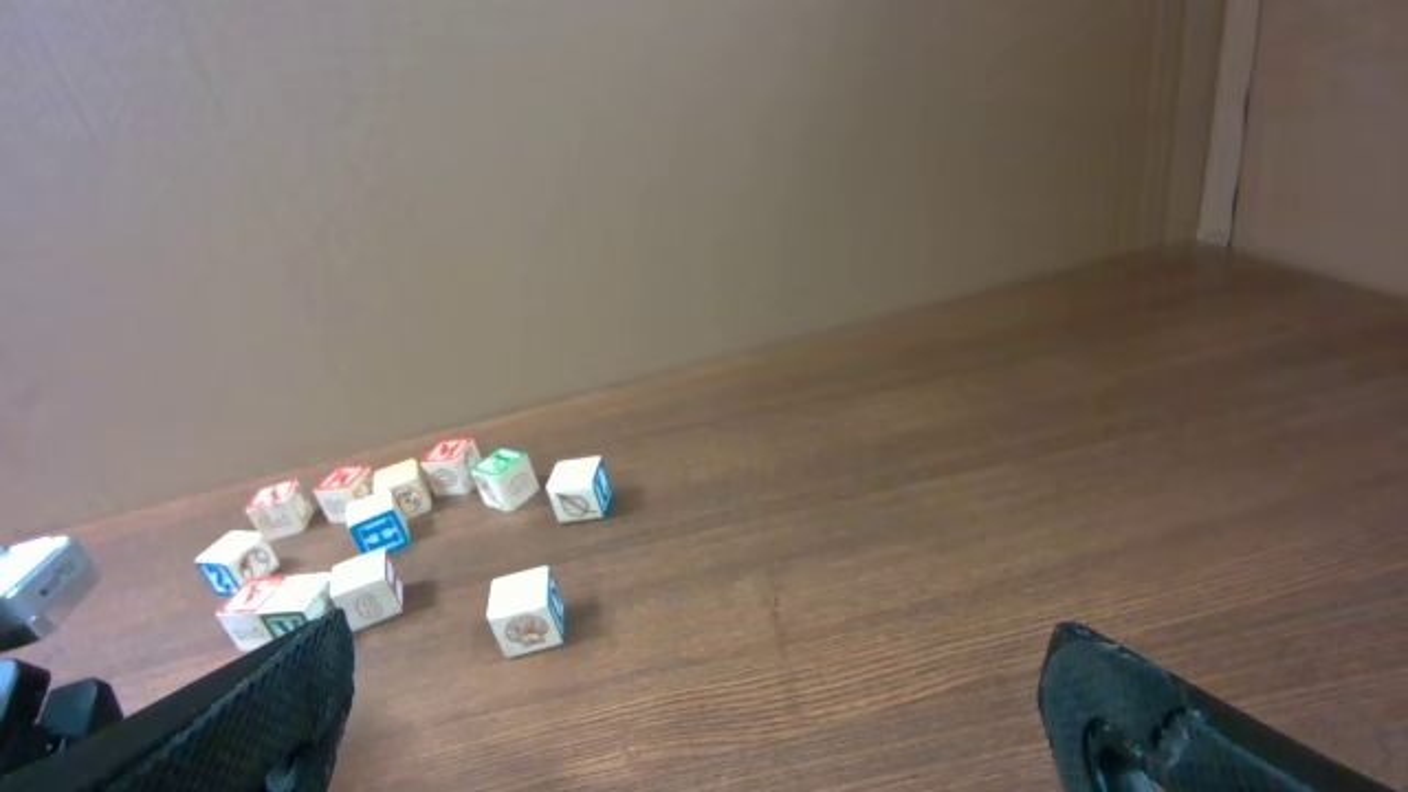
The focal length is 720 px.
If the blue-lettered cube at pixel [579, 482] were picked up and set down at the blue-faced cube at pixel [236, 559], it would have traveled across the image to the left.
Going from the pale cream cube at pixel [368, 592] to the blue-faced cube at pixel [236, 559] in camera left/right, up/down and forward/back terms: 112 mm left, 4 mm up and 58 mm forward.
